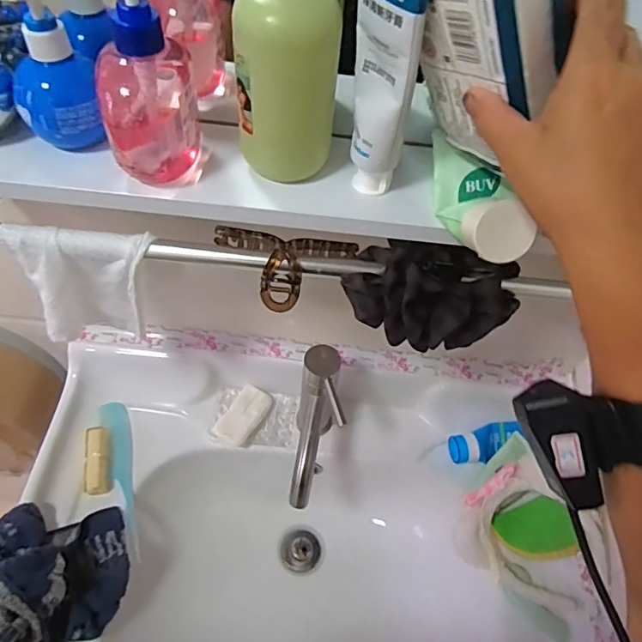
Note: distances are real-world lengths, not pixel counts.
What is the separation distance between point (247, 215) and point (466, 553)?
19.39 inches

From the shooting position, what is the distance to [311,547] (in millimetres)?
782

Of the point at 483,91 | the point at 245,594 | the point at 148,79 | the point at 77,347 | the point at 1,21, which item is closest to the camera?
the point at 483,91

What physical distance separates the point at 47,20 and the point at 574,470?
438mm

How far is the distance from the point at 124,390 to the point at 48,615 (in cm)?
28.6

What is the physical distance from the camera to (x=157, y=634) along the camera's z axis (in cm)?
75.6

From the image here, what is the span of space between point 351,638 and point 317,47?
2.522 ft

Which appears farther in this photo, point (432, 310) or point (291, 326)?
point (291, 326)

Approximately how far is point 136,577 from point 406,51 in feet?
2.197

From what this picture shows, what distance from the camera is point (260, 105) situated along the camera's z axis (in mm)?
352

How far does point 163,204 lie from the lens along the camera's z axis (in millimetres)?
387

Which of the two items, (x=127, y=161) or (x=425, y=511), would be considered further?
(x=425, y=511)

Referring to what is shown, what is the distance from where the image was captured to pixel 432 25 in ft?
0.958

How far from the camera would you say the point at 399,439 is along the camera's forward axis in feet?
2.487

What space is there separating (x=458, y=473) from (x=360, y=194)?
1.543 ft

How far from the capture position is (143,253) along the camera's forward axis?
17.04 inches

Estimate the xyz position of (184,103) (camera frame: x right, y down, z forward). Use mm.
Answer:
(-94, -150, 353)

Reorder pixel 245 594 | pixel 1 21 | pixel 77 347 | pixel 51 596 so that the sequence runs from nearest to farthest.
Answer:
pixel 1 21 → pixel 51 596 → pixel 77 347 → pixel 245 594

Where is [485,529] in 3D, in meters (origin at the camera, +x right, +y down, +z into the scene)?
(0.203, 0.259, 0.632)

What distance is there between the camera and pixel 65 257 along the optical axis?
0.443 metres

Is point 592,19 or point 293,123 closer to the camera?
point 592,19

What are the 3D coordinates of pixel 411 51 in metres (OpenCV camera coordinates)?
(0.053, -0.157, 0.297)

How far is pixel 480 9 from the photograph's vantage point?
25.8 cm
